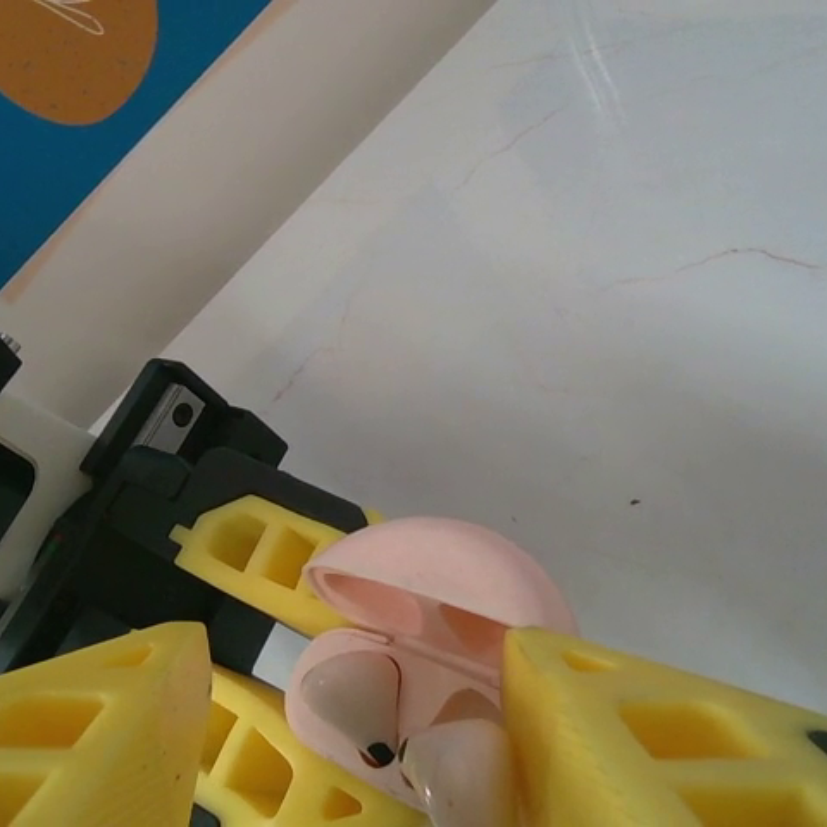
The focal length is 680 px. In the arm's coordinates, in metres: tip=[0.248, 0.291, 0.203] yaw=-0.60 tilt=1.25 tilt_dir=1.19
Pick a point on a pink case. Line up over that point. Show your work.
Pink case: at (433, 590)
Where the gripper would land: (393, 676)
Gap right in the picture ≈ 0.011 m
Gap up in the picture ≈ 0.009 m
Picture right, in the arm's axes = (cos(yaw), sin(yaw)) = (cos(-0.60), sin(-0.60)) = (0.825, -0.565)
Picture up, in the arm's axes = (-sin(yaw), cos(yaw)) = (0.565, 0.825)
Move = gap right · picture right + gap up · picture up = 0.011 · (0.825, -0.565) + 0.009 · (0.565, 0.825) = (0.014, 0.001) m
Target = tip + move = (0.248, 0.291) + (0.014, 0.001) = (0.262, 0.292) m
Length of the move = √(0.014² + 0.001²) = 0.014 m
Already lined up (within 0.02 m)? 0.014 < 0.02, so yes
